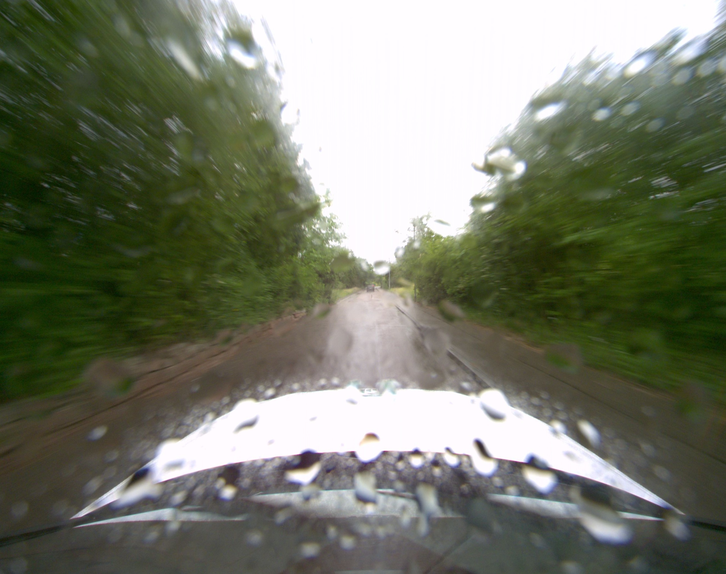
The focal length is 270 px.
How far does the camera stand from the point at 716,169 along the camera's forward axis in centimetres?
311

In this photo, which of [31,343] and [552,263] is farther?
[552,263]

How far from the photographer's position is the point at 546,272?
6.60 meters

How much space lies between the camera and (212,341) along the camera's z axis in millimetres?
5437

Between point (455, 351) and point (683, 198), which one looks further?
point (455, 351)

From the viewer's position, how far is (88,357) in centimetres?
292

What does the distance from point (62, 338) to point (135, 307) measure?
42.3 inches

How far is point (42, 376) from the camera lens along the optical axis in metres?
2.65

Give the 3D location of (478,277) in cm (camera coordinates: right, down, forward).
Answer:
(344, -23, 844)

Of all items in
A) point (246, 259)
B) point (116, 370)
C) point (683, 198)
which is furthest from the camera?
point (246, 259)

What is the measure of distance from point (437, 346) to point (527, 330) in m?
2.11

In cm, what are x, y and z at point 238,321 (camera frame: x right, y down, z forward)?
(-283, 79, 594)

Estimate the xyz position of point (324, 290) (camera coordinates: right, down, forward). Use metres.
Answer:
(-3.20, 0.35, 19.94)

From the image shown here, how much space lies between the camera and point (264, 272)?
28.4ft

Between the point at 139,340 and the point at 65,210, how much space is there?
2.00 m

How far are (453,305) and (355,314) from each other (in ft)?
16.5

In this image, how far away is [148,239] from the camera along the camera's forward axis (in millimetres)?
3826

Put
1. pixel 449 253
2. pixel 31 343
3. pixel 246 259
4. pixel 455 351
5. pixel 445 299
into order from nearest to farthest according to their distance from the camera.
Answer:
pixel 31 343, pixel 455 351, pixel 246 259, pixel 449 253, pixel 445 299

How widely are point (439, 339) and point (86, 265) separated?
21.4ft

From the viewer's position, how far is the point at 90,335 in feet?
9.68

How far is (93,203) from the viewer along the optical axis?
9.18 feet

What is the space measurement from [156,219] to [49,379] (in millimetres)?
2636

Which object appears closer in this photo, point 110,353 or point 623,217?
point 110,353
